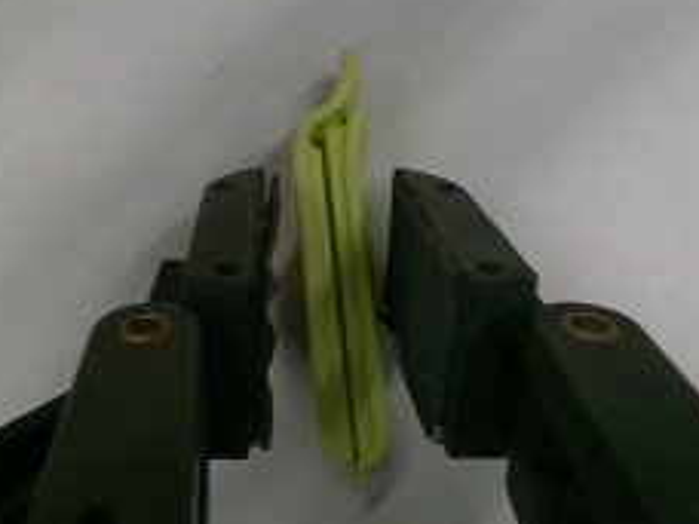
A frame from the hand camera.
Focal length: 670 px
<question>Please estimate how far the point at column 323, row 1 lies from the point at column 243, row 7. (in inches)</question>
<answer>0.6 inches</answer>
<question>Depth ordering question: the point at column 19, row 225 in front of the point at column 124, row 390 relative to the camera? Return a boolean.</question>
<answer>False</answer>
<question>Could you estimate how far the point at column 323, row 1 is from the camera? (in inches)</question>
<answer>4.9 inches</answer>
